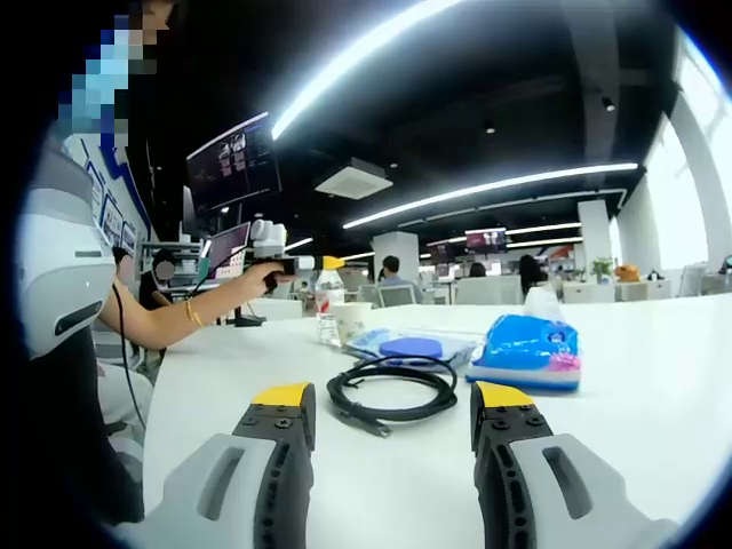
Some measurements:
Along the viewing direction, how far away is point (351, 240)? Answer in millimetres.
Around 5635 millimetres
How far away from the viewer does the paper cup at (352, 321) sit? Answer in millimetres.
Around 437 millimetres
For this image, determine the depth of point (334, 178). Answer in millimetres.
Around 3610 millimetres
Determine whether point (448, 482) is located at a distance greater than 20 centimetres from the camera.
No
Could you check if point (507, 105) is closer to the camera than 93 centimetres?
No
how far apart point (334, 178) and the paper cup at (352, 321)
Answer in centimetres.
Around 367.2 centimetres
